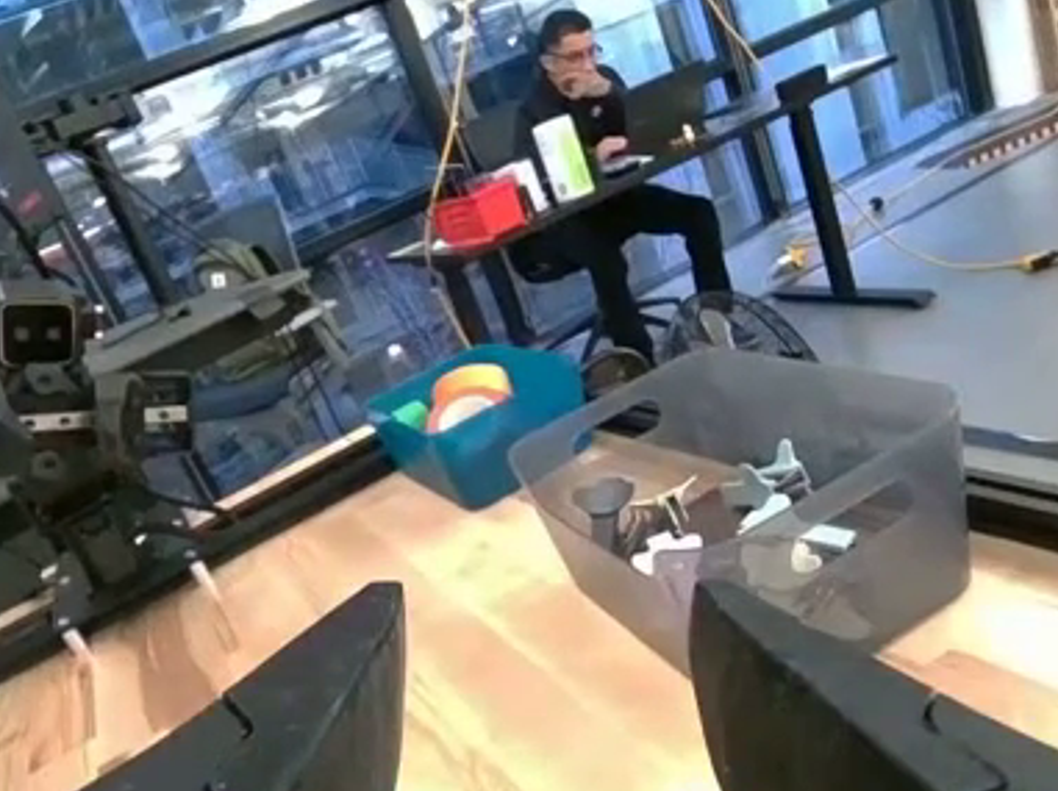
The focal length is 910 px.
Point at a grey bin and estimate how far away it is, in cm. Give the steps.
Position in the image: (867, 423)
Edges: (547, 527), (961, 480)
Span in the image = sqrt((961 - 547)**2 + (527 - 480)**2) = 417 px
Physical span ~ 19.2 cm
Depth = focal length * physical span / span in the image = 910 * 19.2 / 417 = 41.9 cm
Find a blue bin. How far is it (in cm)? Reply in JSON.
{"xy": [454, 459], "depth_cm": 63.3}
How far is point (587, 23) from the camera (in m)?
3.215
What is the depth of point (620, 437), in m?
0.519
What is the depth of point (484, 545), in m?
0.591
